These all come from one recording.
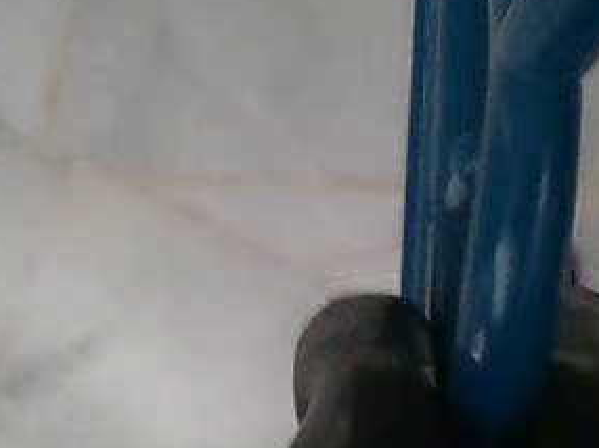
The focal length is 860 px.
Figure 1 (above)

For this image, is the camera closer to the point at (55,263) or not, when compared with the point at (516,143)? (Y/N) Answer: N
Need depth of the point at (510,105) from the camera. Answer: Along the camera's viewing axis, the point at (510,105) is 2.4 inches out.
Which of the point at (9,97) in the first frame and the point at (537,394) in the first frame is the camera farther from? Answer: Checking the point at (9,97) in the first frame against the point at (537,394) in the first frame, the farther from the camera turns out to be the point at (9,97) in the first frame.
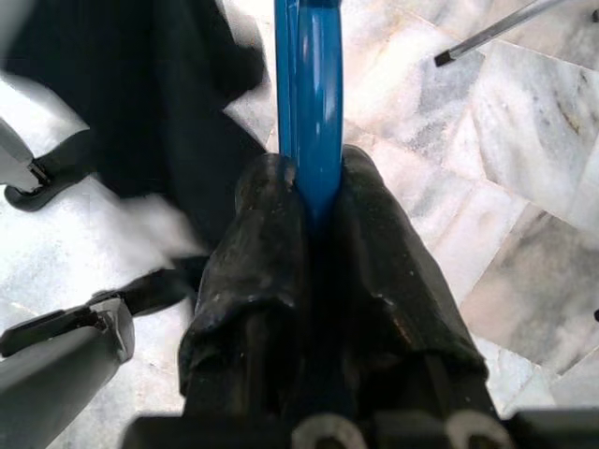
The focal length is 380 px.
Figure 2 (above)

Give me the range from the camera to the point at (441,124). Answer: The range from the camera to the point at (441,124) is 31.1 inches.
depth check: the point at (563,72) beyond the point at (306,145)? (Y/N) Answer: Y
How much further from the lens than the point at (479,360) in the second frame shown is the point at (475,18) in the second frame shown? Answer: Depth-wise, the point at (475,18) in the second frame shown exceeds the point at (479,360) in the second frame shown by 28.9 inches.
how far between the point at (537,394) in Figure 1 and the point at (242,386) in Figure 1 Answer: From the point at (537,394) in Figure 1 to the point at (242,386) in Figure 1 it is 22.8 inches.
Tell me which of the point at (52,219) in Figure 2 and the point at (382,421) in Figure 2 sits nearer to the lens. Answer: Between the point at (52,219) in Figure 2 and the point at (382,421) in Figure 2, the one more in the foreground is the point at (382,421) in Figure 2.
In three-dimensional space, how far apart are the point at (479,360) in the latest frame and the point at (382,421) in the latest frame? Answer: Taking depth into account, the point at (479,360) in the latest frame and the point at (382,421) in the latest frame are 0.9 inches apart.
